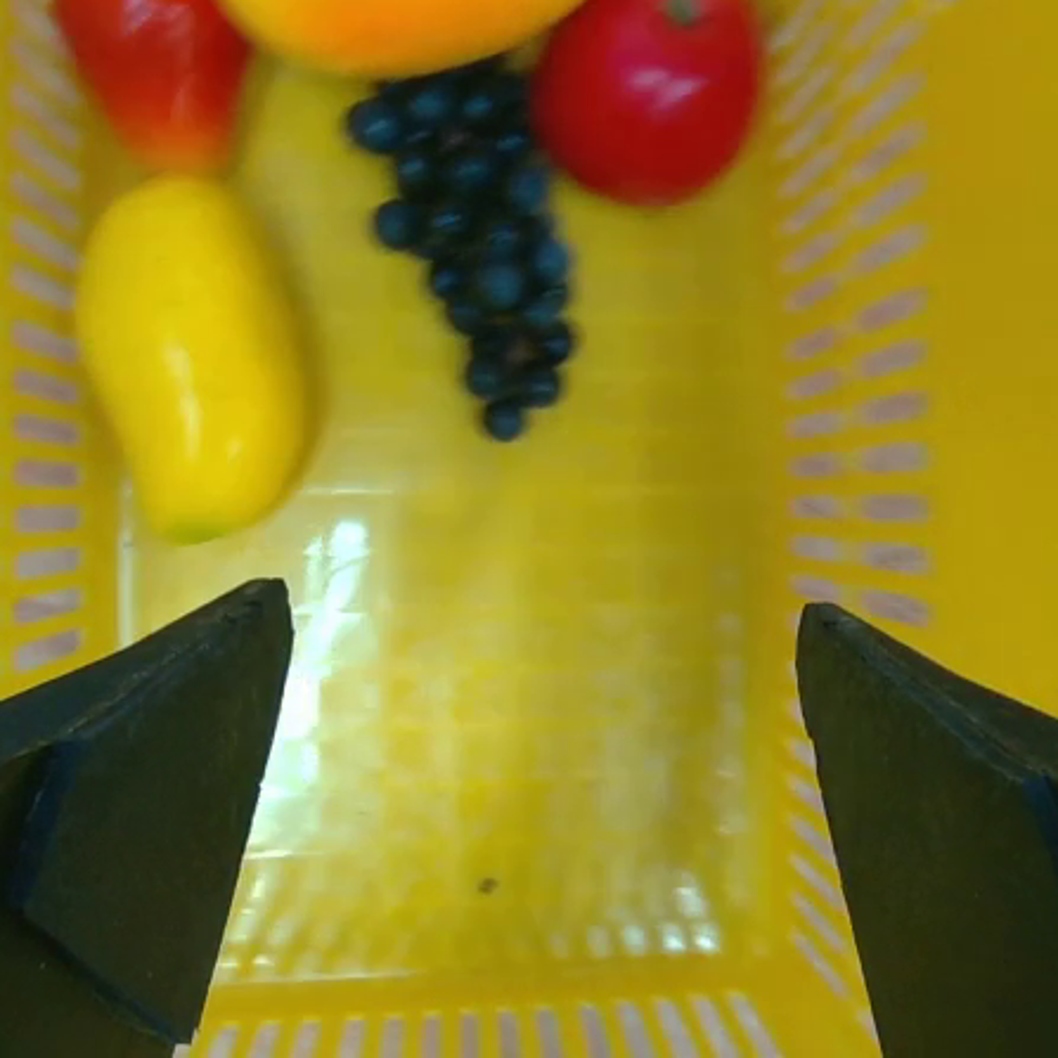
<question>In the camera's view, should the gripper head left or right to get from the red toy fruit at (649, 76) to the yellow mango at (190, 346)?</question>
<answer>left</answer>
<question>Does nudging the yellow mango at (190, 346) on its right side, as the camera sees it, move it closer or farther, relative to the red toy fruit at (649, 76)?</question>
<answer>farther</answer>
